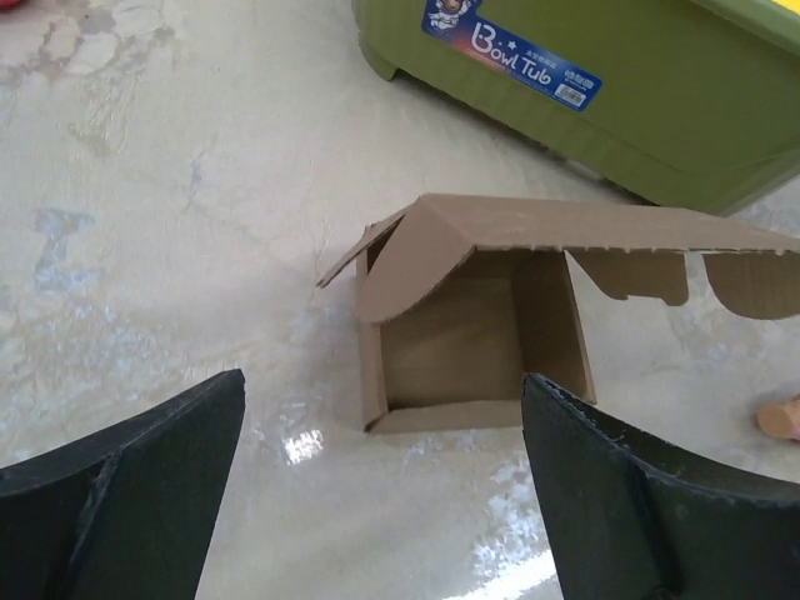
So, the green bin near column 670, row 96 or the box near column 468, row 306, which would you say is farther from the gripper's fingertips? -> the green bin
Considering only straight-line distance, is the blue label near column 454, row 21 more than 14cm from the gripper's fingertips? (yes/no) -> yes
